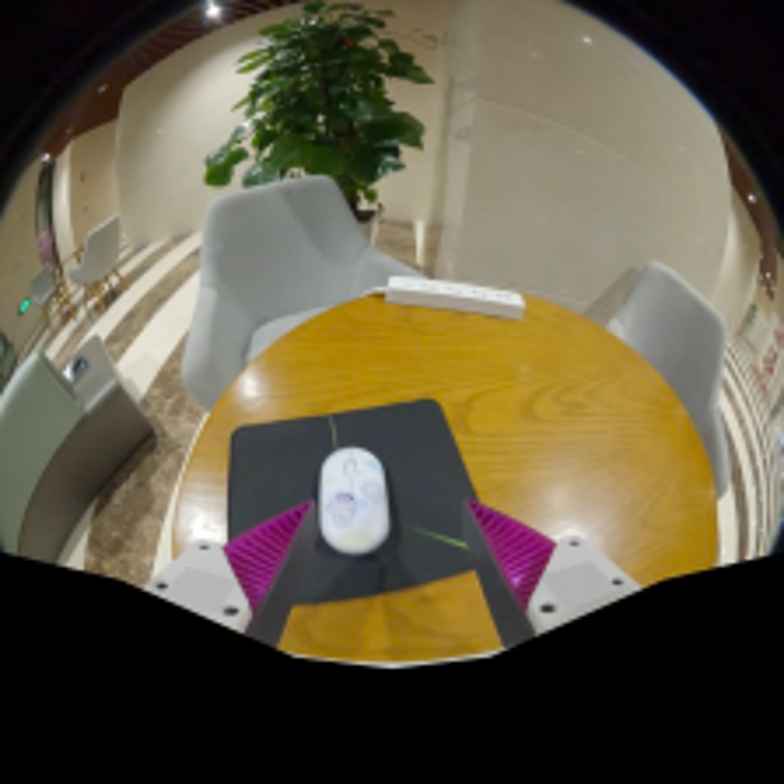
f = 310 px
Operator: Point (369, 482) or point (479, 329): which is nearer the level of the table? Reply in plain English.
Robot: Of point (369, 482) and point (479, 329), point (479, 329) is lower.
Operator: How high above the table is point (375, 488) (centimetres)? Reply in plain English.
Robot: Point (375, 488) is 2.7 cm above the table.
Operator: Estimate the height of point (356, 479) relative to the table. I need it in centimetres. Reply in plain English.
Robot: Measured up from the table, point (356, 479) is at 2.8 cm.
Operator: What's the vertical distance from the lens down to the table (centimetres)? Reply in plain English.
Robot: The camera is 27.5 cm above the table.
